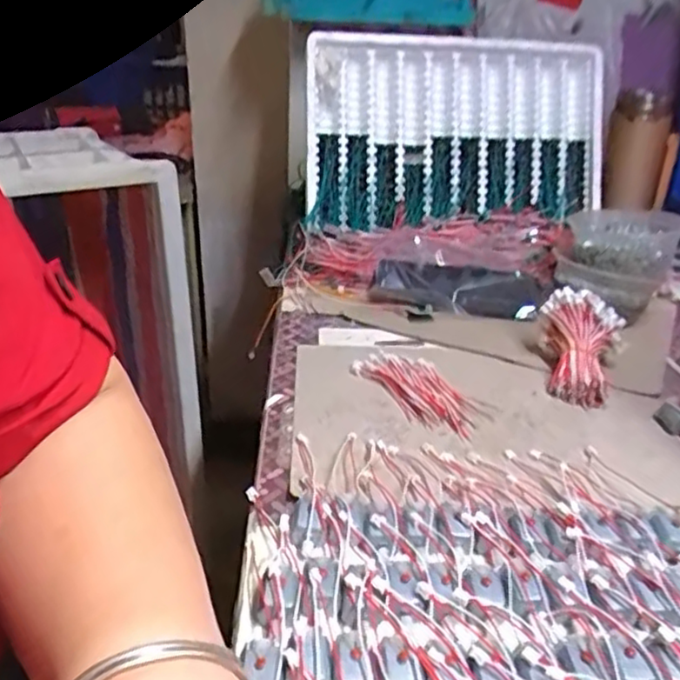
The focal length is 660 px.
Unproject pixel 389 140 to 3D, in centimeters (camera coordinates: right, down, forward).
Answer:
(5.8, -23.5, 77.7)

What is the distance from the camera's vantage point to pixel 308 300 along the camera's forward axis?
2.174 ft

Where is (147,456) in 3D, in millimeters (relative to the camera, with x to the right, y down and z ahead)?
(-85, 52, 293)

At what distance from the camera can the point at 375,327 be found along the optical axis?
621 mm

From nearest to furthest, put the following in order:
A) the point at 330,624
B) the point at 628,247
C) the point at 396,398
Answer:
1. the point at 330,624
2. the point at 396,398
3. the point at 628,247

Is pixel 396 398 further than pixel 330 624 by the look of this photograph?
Yes

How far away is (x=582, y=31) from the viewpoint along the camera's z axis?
1.07 meters

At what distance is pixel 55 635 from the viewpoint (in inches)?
8.24

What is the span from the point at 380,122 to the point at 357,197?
9.6 centimetres

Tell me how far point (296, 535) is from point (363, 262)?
42.2 cm

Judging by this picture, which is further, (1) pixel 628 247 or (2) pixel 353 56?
(2) pixel 353 56

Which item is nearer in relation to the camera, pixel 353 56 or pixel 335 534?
pixel 335 534

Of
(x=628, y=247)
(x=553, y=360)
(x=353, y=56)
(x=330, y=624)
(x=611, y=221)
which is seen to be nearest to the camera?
(x=330, y=624)

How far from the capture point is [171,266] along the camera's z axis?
781mm

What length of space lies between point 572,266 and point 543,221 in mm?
137

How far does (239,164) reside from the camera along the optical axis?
1.30 metres

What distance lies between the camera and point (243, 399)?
1295mm

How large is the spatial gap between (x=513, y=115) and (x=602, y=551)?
0.62 metres

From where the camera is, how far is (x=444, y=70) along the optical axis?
31.14 inches

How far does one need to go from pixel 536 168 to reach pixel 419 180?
158 millimetres

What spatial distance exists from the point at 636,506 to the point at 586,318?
20.0 cm

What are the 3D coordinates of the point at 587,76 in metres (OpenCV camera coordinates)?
(0.319, -0.339, 0.850)

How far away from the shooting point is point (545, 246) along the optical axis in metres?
0.74
